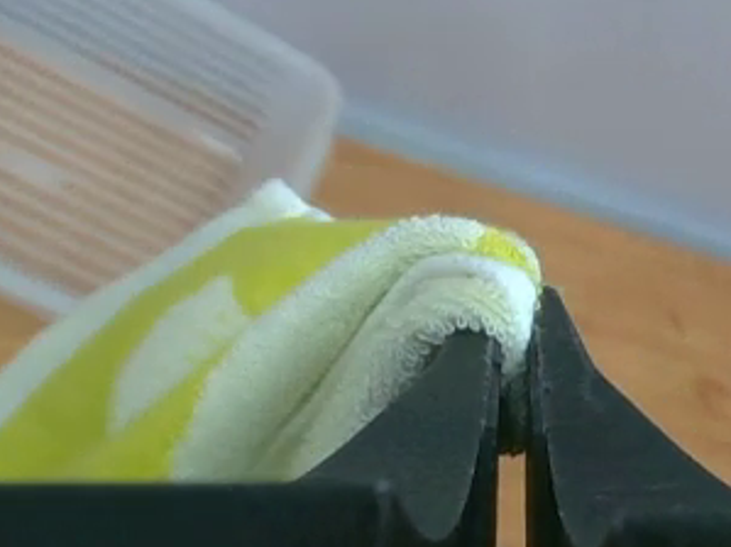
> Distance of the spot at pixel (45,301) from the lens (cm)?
57.8
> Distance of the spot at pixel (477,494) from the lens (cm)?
7.3
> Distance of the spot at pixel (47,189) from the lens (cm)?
71.3
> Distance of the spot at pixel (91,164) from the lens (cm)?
73.2
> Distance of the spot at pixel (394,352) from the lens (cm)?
13.4
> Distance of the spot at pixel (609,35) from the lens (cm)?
72.9
